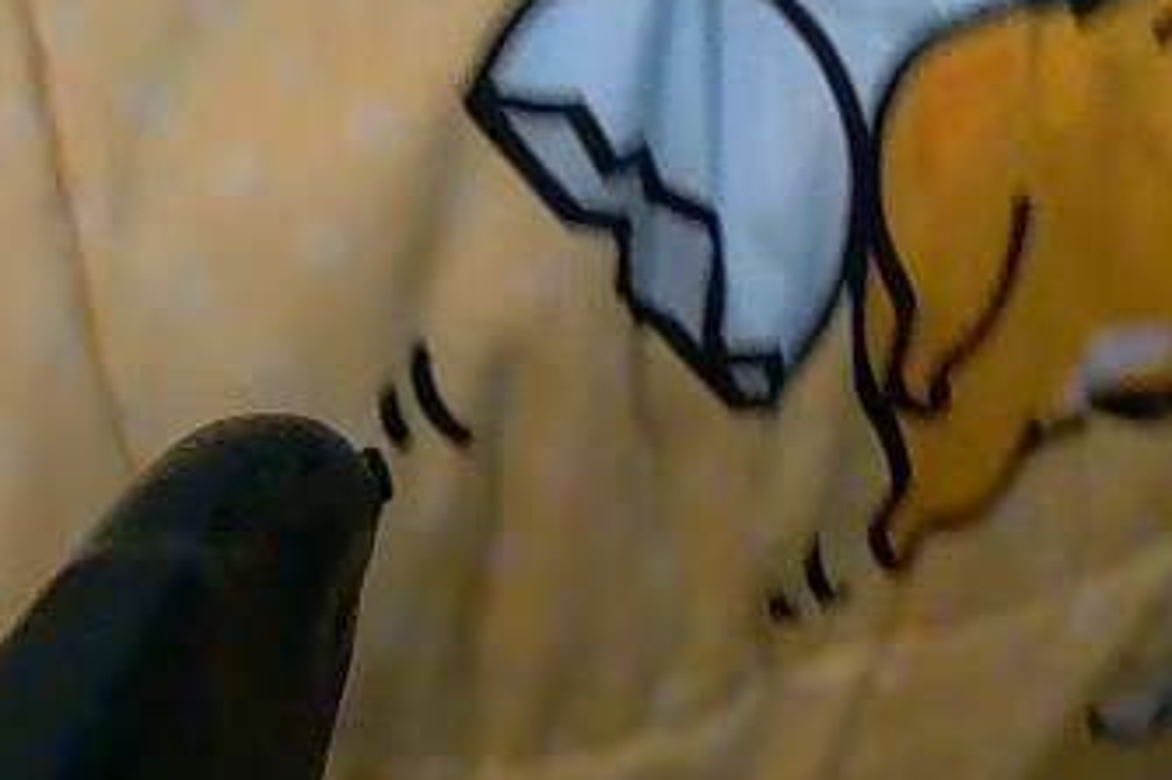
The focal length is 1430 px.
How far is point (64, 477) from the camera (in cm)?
28.4
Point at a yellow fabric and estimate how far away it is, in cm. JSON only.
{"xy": [64, 33], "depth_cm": 30.1}
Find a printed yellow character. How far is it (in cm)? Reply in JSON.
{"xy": [1089, 155], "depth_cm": 35.9}
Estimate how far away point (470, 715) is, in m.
0.342
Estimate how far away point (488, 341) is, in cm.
30.8
